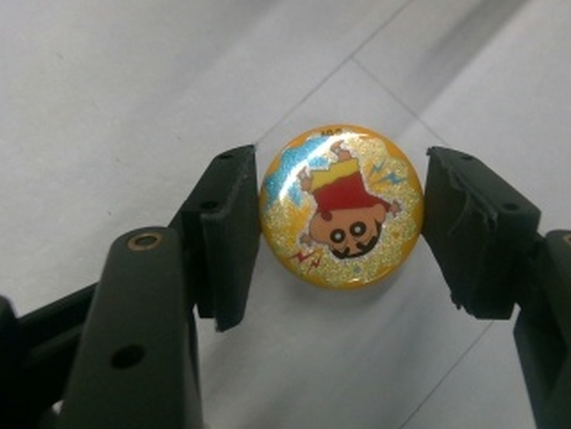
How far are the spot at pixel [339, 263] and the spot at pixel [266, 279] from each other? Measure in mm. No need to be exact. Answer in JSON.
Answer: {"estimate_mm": 35}
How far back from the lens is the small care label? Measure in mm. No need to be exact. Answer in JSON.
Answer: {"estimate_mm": null}
